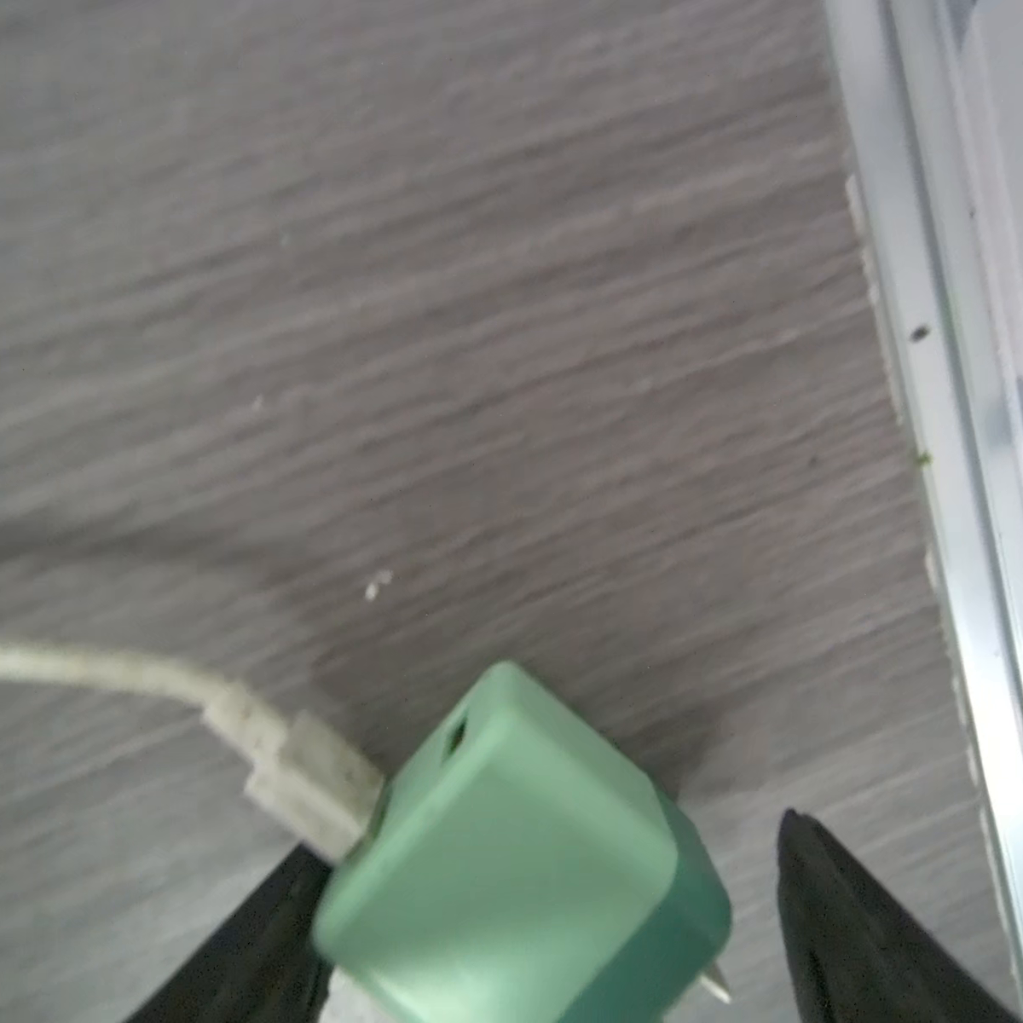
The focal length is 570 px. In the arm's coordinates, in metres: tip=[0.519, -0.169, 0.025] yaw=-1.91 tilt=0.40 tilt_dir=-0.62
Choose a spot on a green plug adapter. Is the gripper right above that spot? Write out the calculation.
Green plug adapter: at (514, 852)
Where the gripper would land: (579, 843)
Gap right in the image ~ -0.011 m
Gap up in the image ~ 0.011 m
Image right, in the arm's axes = (cos(yaw), sin(yaw)) = (cos(-1.91), sin(-1.91)) = (-0.333, -0.943)
Image up, in the arm's axes = (-sin(yaw), cos(yaw)) = (0.943, -0.333)
Move = gap right * image right + gap up * image up = -0.011 * (-0.333, -0.943) + 0.011 * (0.943, -0.333) = (0.014, 0.007) m
New position = tip + move = (0.519, -0.169) + (0.014, 0.007) = (0.533, -0.162) m
Length of the move = sqrt(0.014**2 + 0.007**2) = 0.016 m
Lined up (within 0.02 m)? 0.016 < 0.02, so yes
